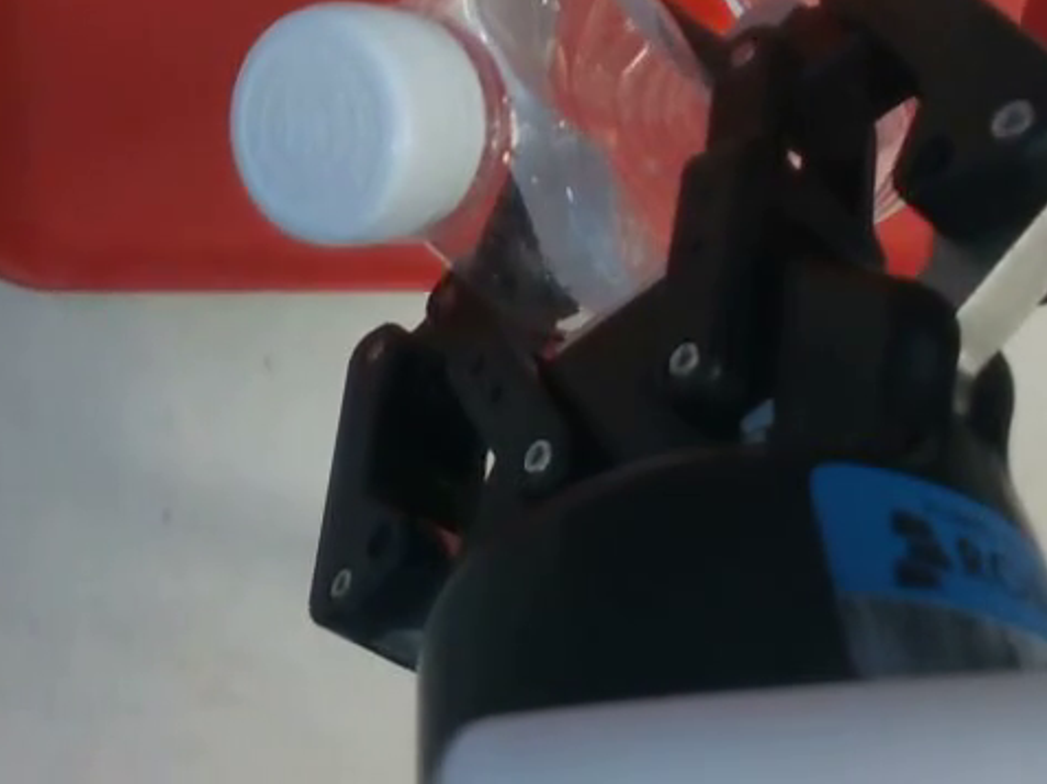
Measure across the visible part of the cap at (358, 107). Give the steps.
True size ≈ 3.9 cm
Edges: (358, 5), (358, 242)
Apparent size = 242 - 5 = 237 px
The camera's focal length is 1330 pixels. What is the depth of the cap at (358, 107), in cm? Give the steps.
Distance = focal length × true size / apparent size = 1330 × 3.9 / 237 = 21.9 cm
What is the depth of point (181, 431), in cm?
44.6
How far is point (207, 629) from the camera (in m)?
0.487
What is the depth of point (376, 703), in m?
0.521
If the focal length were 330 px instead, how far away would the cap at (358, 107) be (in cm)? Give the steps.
Distance = focal length × true size / apparent size = 330 × 3.9 / 237 = 5.4 cm
